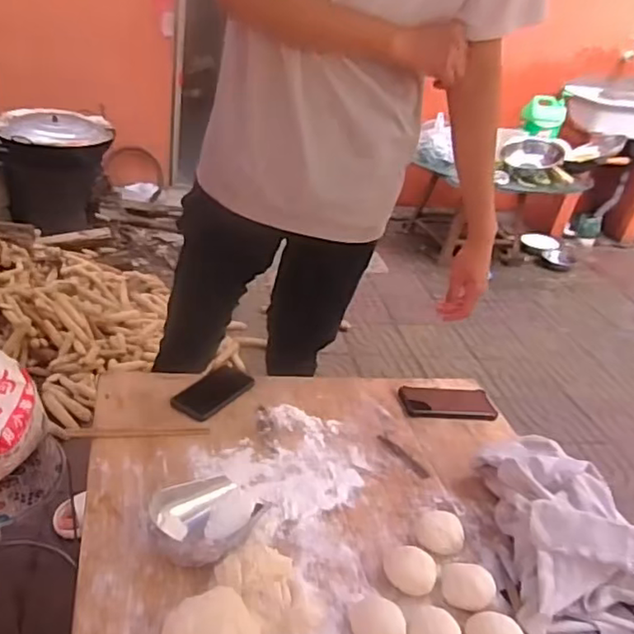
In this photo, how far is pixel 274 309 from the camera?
53.06 inches

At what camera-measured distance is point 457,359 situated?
2.616 meters

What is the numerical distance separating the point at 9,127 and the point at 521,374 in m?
2.373

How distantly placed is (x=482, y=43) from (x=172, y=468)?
0.852 meters

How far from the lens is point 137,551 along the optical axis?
2.440 ft

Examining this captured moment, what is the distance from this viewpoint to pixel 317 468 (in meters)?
0.964

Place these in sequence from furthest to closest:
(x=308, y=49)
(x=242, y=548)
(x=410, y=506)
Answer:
1. (x=308, y=49)
2. (x=410, y=506)
3. (x=242, y=548)

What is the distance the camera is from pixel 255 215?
45.24 inches

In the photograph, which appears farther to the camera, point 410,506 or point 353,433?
point 353,433

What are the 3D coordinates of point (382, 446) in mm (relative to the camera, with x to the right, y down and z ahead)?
(106, 231, 1057)

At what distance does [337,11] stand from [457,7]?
227mm

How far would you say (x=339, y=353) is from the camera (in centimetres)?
250.4

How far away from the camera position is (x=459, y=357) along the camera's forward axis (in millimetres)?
2631

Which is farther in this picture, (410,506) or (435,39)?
(435,39)

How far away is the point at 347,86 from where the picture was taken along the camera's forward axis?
1099 millimetres

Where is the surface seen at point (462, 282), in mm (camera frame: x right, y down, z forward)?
(258, -52, 1219)

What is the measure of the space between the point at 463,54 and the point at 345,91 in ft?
0.645

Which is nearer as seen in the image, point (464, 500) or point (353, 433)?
point (464, 500)

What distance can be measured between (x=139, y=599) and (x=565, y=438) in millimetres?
1698

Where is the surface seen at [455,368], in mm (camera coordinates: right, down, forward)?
(527, 228, 2542)

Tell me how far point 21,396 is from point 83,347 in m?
1.085

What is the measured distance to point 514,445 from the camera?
3.334 feet

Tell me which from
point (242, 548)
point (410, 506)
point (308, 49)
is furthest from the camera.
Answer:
point (308, 49)
